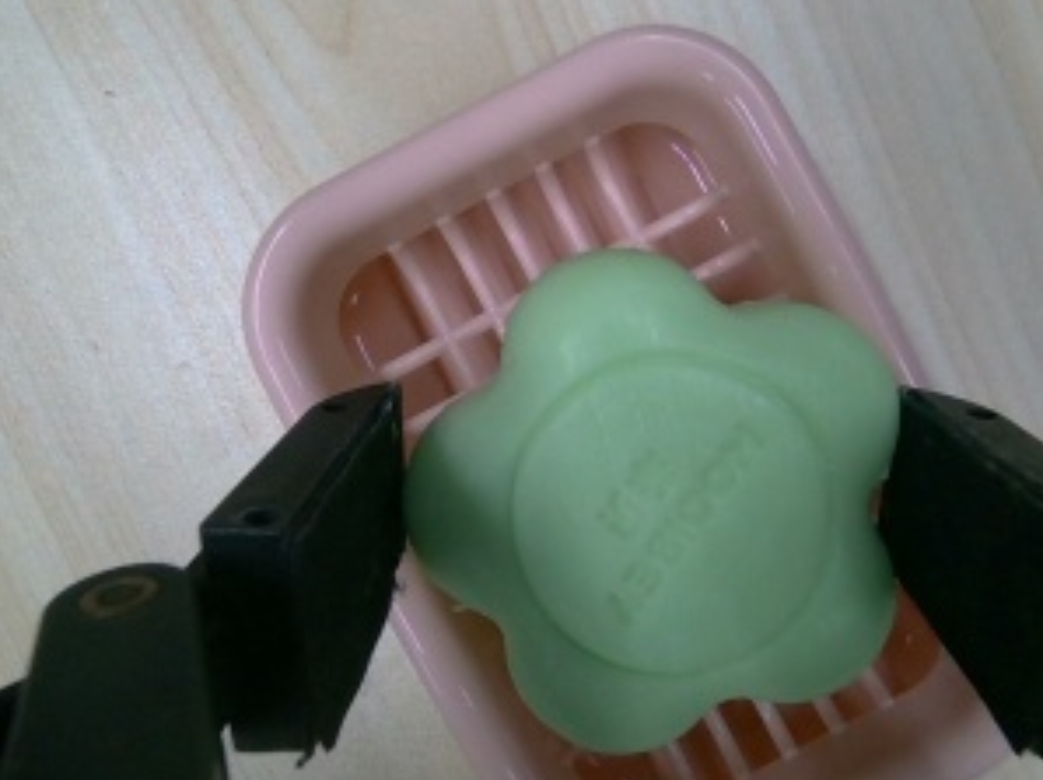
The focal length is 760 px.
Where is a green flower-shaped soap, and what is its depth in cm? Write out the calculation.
Location: (652, 498)
Endpoints: (647, 750), (656, 257)
Apparent size = √((656 - 647)² + (750 - 257)²) = 493 px
Real size ≈ 5.0 cm
Distance = focal length × real size / apparent size = 760 × 5.0 / 493 = 7.7 cm
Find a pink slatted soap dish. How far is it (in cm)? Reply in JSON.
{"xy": [355, 222], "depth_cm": 11.2}
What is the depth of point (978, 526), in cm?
7.7
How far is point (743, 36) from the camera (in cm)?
14.0
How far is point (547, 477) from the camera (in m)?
0.075
